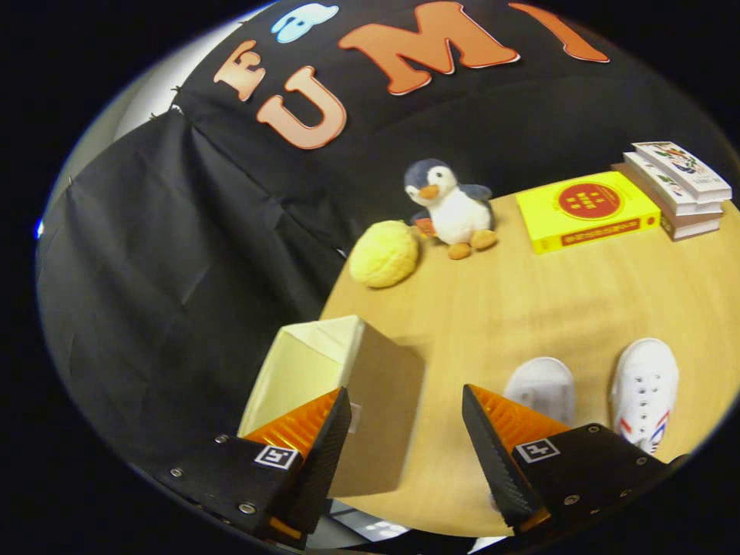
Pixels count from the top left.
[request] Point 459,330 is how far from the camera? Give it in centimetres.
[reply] 38.1 centimetres
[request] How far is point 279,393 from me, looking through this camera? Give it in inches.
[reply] 14.1 inches
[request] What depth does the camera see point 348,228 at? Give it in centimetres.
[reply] 107.8 centimetres
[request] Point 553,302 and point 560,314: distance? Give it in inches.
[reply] 1.1 inches
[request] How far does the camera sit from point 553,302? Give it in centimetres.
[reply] 29.8 centimetres
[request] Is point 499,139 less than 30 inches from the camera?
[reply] yes
